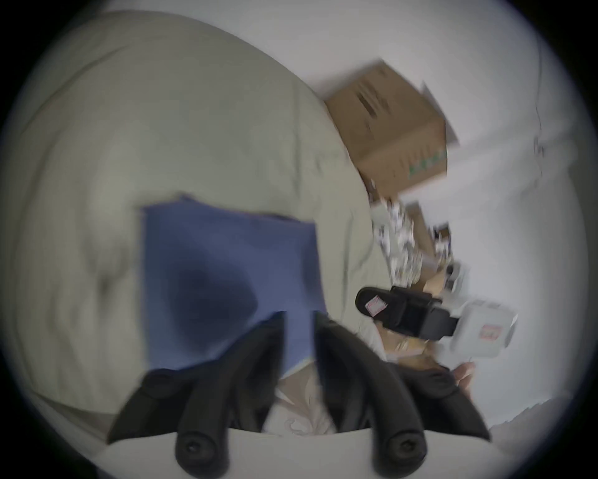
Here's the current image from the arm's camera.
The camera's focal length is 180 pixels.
Q: How far does point (158, 262) lie from the point of view of this shot (cm)?
A: 11.7 cm
Q: How far does point (357, 154) lie from the point of view of this shot (cm)?
A: 75.5 cm
Q: How far does point (202, 149) lie from the point of view of this shot (cm)?
A: 18.8 cm
Q: How far does point (217, 201) lie from the point of view of this shot (cm)?
A: 18.7 cm
Q: How far does point (251, 224) lie from the point of view of this shot (cm)?
A: 20.3 cm
Q: How far does point (426, 254) lie from the point of view of this shot (cm)?
A: 144.8 cm
